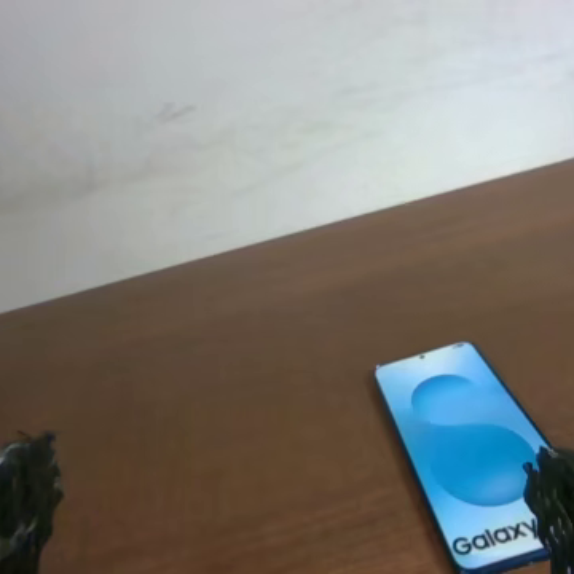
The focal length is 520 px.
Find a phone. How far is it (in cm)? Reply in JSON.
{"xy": [471, 436], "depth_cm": 30.5}
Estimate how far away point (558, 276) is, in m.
0.430
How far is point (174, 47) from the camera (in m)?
0.537
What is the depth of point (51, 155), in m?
0.575
